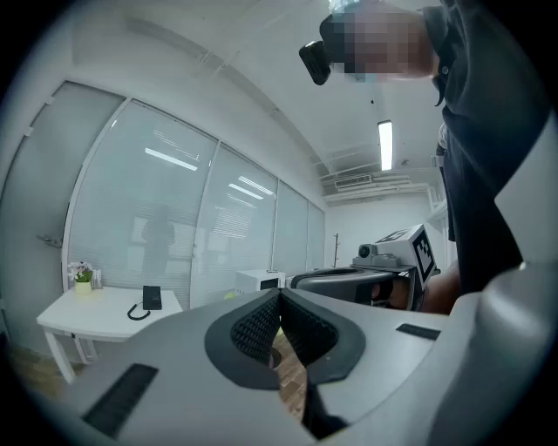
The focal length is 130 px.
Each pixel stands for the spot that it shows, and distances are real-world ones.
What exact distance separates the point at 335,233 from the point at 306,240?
1.217 meters

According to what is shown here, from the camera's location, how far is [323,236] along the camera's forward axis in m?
3.394

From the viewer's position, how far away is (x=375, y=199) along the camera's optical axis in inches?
119.79

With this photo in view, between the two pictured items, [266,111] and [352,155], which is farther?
[352,155]

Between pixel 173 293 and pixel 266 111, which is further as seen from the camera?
pixel 266 111

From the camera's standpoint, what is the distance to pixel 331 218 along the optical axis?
3549 millimetres

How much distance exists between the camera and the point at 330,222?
3537mm

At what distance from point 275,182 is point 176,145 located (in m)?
1.391

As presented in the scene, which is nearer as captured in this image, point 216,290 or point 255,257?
point 216,290

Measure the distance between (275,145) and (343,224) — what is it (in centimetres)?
258.8

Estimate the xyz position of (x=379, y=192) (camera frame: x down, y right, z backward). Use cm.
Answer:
(-74.8, 242.4, -268.5)

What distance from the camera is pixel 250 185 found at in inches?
64.11

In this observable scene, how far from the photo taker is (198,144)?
1.113 m

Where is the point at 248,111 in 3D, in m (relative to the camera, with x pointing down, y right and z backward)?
(-1.700, -0.455, -1.615)

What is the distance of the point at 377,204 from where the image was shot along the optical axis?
9.818 feet

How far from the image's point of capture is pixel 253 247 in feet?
5.248

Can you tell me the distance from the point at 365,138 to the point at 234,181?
102.46 inches
